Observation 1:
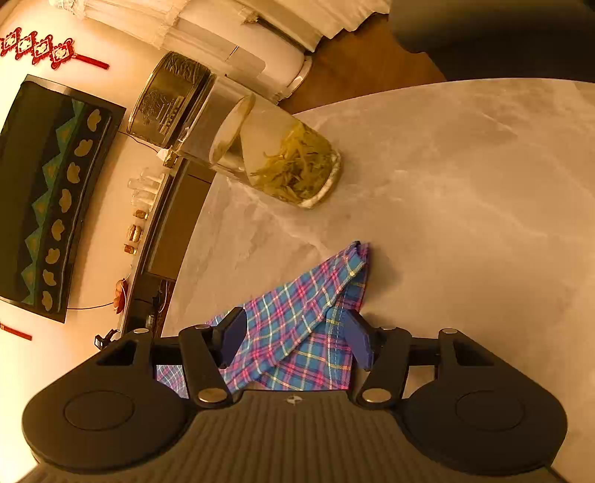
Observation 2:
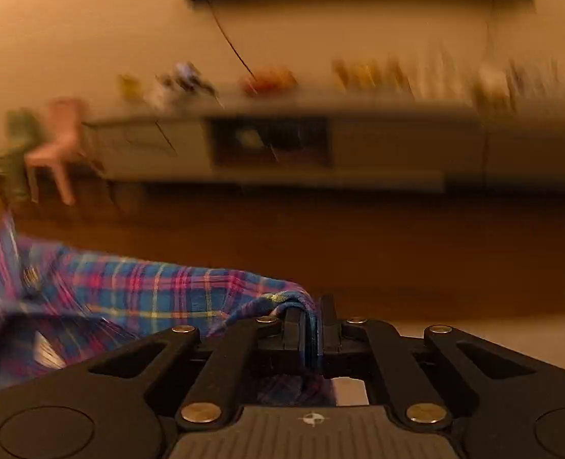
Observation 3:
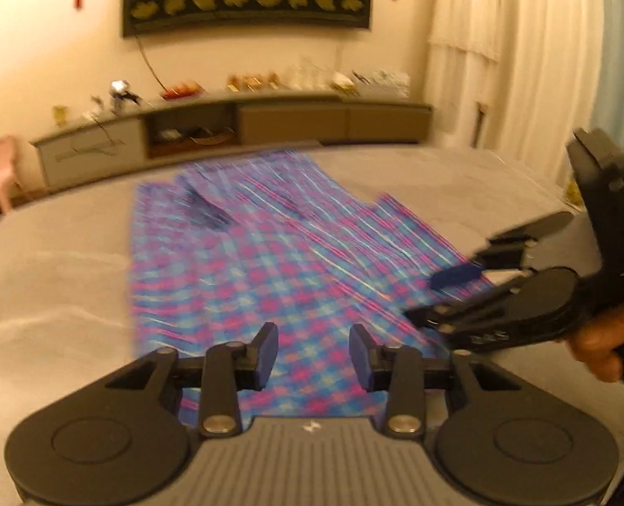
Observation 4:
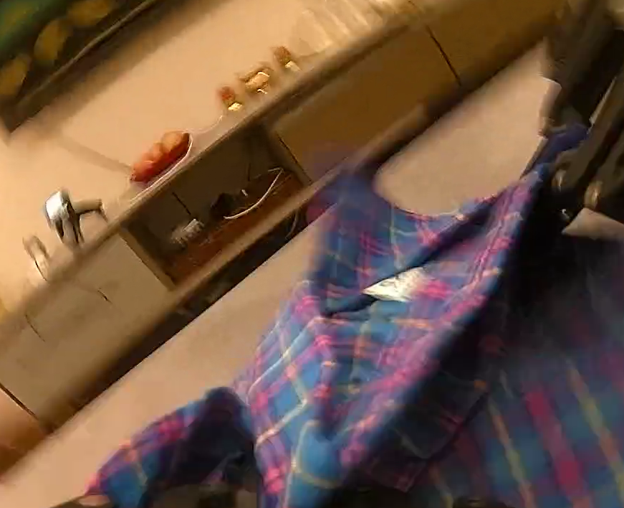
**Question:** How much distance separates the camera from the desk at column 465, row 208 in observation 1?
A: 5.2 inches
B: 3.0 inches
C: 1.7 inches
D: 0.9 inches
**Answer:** A

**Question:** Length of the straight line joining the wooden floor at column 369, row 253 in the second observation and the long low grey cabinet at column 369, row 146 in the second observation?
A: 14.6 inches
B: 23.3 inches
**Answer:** A

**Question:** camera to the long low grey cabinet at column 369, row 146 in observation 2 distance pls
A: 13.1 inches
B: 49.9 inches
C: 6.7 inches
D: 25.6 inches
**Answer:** B

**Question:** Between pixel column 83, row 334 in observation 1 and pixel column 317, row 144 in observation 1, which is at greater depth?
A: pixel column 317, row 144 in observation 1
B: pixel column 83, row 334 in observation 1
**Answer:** B

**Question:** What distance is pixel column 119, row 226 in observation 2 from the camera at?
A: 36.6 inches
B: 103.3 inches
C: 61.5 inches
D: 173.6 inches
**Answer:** C

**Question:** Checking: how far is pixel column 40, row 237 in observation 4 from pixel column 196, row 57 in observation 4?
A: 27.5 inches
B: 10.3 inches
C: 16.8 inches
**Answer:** A

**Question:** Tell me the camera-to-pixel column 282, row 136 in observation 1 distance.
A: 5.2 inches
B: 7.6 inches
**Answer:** B

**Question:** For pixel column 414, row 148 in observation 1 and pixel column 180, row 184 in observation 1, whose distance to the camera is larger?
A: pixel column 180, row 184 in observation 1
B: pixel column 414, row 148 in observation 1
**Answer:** A

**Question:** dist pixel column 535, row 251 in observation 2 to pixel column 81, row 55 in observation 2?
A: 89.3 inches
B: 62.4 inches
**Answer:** A

